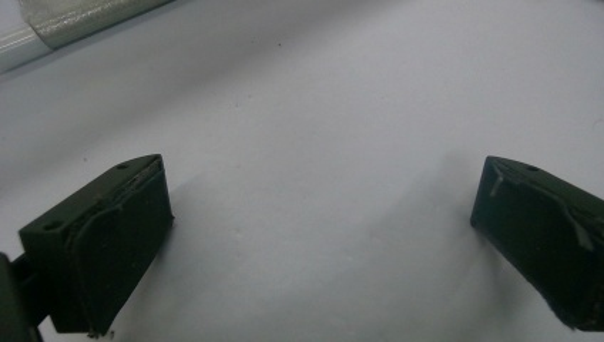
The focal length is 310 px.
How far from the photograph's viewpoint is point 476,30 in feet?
0.43

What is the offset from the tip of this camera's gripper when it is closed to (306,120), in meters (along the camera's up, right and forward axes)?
(0.014, -0.003, 0.004)

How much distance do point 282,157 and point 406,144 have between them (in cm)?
4.4

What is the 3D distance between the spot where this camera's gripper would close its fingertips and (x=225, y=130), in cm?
3.3

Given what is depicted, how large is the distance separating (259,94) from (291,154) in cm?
2.7

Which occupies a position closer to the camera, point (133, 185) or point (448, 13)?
point (133, 185)

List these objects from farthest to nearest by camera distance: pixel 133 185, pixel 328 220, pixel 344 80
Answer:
pixel 344 80 > pixel 328 220 > pixel 133 185

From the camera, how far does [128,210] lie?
0.07 m

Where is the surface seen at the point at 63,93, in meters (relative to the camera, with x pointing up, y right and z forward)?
(0.029, -0.089, 0.114)

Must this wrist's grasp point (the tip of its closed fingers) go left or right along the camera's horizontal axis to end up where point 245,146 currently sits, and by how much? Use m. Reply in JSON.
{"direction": "left", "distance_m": 0.024}

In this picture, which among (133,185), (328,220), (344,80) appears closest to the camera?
(133,185)

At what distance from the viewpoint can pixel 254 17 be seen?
13.1cm

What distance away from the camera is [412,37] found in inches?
5.06

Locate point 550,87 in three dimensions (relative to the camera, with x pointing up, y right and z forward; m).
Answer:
(0.033, 0.097, 0.120)

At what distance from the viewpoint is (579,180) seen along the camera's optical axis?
4.14 inches

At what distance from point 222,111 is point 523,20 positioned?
13.5 centimetres

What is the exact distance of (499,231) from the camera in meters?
0.08

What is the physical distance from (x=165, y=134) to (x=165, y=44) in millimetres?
42

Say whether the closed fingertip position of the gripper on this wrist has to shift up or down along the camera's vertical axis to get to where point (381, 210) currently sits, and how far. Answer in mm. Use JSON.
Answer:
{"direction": "down", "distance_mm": 17}

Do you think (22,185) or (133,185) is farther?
(22,185)

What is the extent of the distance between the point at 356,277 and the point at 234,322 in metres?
0.04

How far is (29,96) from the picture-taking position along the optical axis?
113 millimetres

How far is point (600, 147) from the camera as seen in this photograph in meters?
0.11

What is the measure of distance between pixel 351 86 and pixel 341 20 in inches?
1.35

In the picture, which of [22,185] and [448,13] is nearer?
[22,185]

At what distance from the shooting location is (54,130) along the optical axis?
0.355 feet

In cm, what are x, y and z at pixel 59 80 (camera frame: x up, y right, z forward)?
(3.4, -9.2, 11.6)
